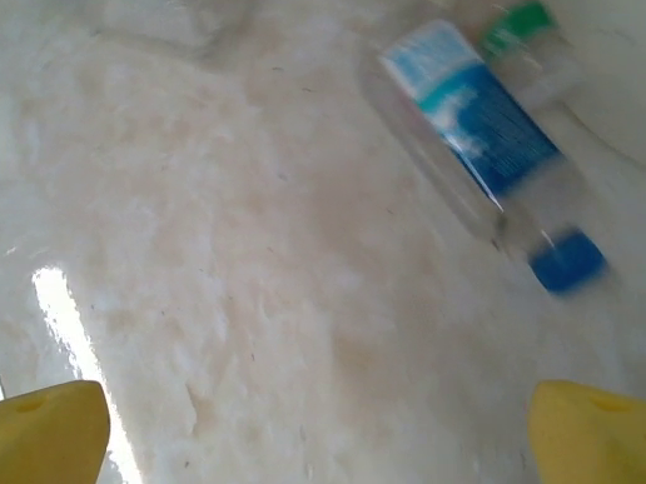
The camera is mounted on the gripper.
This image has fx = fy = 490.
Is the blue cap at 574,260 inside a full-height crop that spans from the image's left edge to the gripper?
no
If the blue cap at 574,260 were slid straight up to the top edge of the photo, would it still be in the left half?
no
